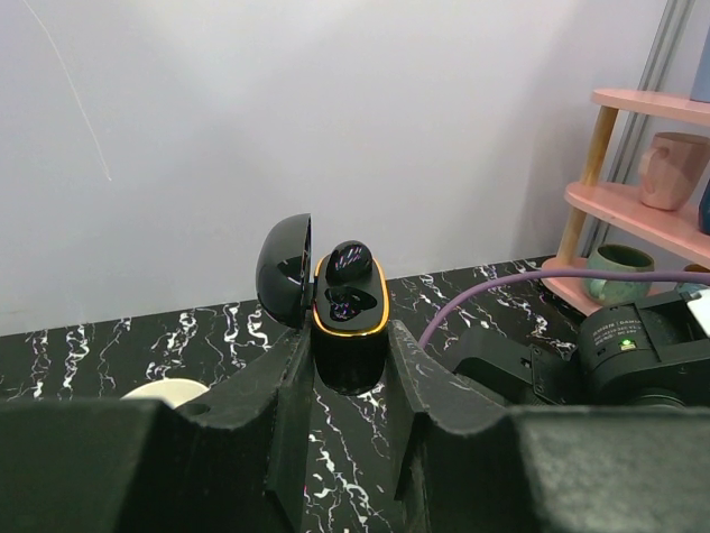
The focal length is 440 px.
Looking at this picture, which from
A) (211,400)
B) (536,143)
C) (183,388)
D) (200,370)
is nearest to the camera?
(211,400)

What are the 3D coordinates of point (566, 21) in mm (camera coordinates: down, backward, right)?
(-411, -732, 357)

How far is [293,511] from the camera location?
3.57 inches

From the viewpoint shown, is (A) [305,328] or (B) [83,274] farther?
(B) [83,274]

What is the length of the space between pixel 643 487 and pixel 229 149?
2.210 ft

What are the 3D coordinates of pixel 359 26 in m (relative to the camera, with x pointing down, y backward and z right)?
(-0.343, -0.624, 0.006)

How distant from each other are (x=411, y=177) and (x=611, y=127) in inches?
13.92

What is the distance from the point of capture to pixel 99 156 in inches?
23.19

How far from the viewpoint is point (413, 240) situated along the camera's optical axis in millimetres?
842

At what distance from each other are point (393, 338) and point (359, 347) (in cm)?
1.0

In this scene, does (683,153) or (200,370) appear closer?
(200,370)

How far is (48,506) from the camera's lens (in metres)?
0.029

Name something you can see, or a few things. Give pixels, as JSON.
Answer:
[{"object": "purple cable", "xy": [497, 283]}, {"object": "cream round case", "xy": [163, 391]}]

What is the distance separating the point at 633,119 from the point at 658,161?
0.799ft

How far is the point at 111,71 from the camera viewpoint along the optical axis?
0.548m

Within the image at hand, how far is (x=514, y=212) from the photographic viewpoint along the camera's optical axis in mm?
896

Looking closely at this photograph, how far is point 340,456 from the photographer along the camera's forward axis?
19.77 inches

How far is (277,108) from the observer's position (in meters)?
0.639
